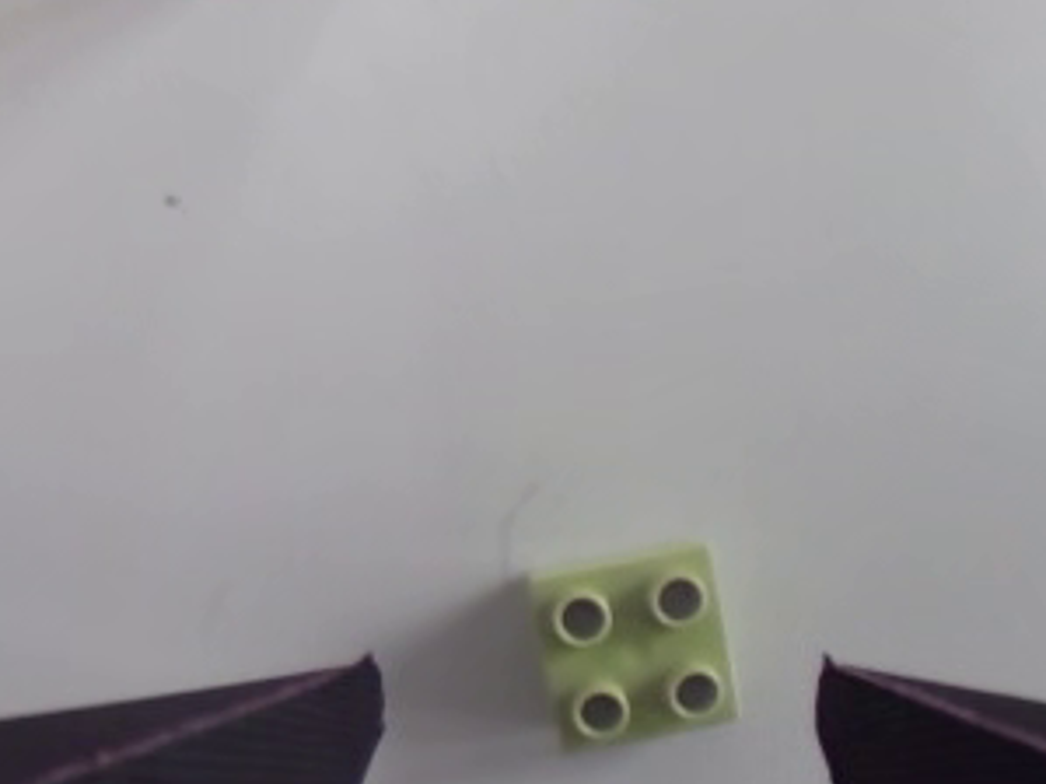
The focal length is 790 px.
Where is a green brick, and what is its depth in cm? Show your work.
Pixel: (648, 659)
Opposite edges: (542, 664), (721, 631)
Size in pixels = sqrt((721 - 542)**2 + (664 - 631)**2) = 182 px
Real size ~ 3.0 cm
Distance from the camera = focal length * real size / size in pixels = 790 * 3.0 / 182 = 13.0 cm
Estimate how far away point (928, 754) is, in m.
0.082
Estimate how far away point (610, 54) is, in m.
0.153
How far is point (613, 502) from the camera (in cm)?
15.0
